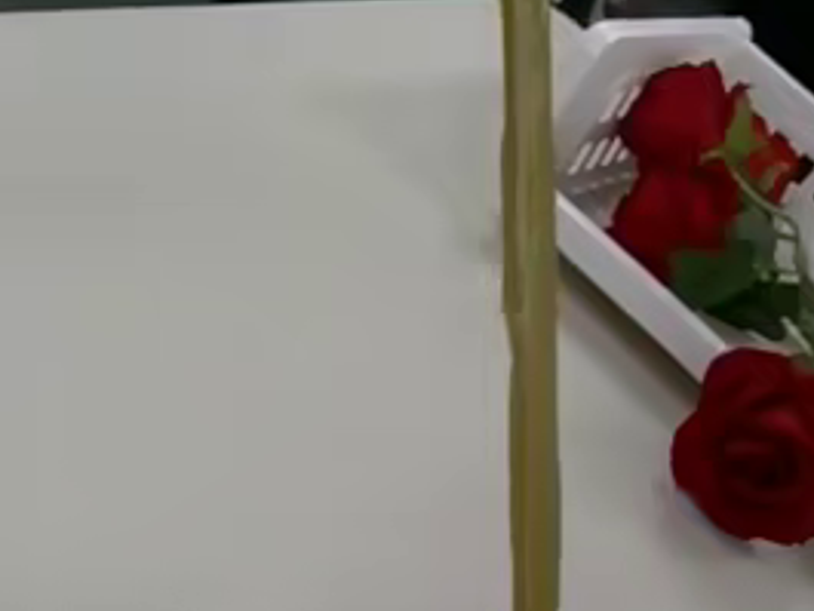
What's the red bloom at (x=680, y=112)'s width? about 0.073 meters
